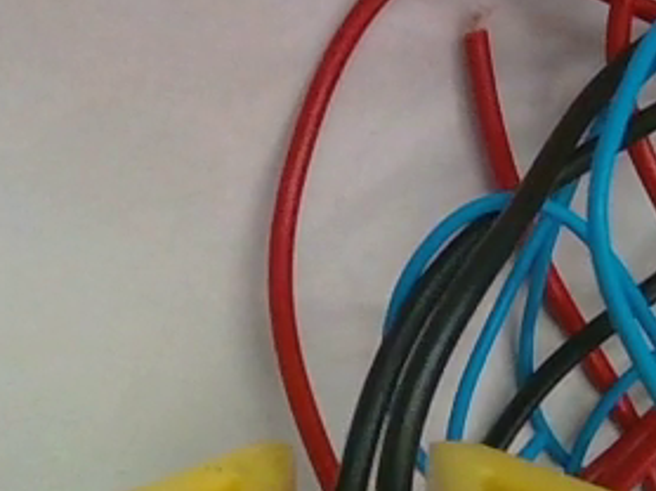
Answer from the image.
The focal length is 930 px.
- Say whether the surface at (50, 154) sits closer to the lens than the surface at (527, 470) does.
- no
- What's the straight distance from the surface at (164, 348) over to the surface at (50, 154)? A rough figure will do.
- 3 centimeters
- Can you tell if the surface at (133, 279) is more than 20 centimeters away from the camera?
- no
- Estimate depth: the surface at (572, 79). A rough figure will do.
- 13 centimeters
